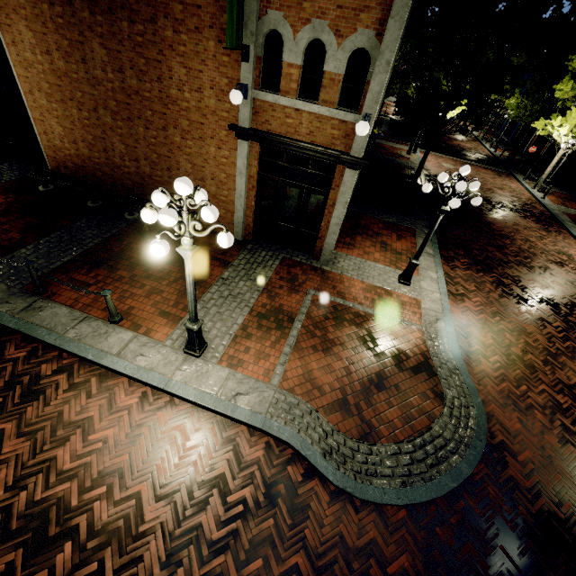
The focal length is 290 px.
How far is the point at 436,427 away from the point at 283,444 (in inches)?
124

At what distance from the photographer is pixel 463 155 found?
26531mm

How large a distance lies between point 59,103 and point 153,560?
11671 mm

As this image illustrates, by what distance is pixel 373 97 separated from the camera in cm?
631

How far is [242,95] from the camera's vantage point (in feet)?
22.0

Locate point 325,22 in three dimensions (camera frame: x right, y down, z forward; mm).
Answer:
(768, -5450, 5922)

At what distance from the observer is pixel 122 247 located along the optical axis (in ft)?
27.5

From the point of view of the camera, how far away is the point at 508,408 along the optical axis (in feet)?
21.4

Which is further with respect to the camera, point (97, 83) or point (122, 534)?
point (97, 83)

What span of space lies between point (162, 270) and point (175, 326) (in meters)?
2.11

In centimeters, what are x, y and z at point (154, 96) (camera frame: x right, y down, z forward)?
(-362, -518, 780)

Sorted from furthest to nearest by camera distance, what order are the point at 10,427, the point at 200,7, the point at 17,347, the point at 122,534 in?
the point at 200,7, the point at 17,347, the point at 10,427, the point at 122,534

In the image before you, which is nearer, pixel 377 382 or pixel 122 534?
pixel 122 534

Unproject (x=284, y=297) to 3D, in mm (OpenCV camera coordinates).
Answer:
(-86, 259, 7898)

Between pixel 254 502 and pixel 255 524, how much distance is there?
26 centimetres

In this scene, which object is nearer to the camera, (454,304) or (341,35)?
(341,35)

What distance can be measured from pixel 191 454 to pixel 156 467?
0.54m

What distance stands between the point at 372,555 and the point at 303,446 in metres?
1.70

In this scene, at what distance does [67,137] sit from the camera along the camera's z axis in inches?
371

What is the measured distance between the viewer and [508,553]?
4484 mm

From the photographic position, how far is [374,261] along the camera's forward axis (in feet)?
33.0

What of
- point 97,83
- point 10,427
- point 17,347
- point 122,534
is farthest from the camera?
point 97,83

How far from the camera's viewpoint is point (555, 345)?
8.42m
